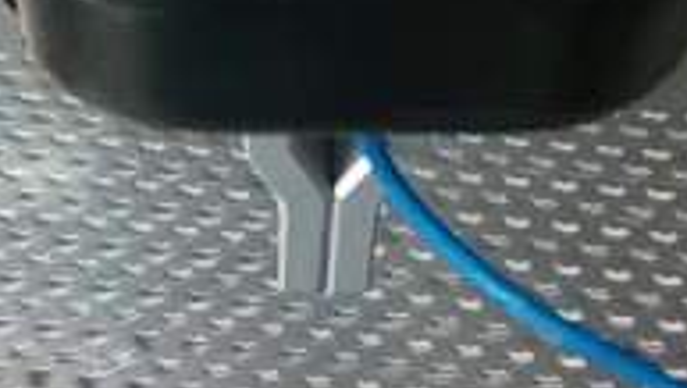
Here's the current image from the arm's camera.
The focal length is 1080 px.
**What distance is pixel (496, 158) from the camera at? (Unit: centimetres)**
Maybe 48.4 centimetres.

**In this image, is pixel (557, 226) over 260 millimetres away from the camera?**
Yes

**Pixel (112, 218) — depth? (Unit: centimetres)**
Roughly 45.9 centimetres from the viewpoint.

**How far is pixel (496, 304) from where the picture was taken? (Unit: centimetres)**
It's 45.1 centimetres away.

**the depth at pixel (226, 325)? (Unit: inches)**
17.3 inches, roughly.

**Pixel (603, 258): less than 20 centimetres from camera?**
No

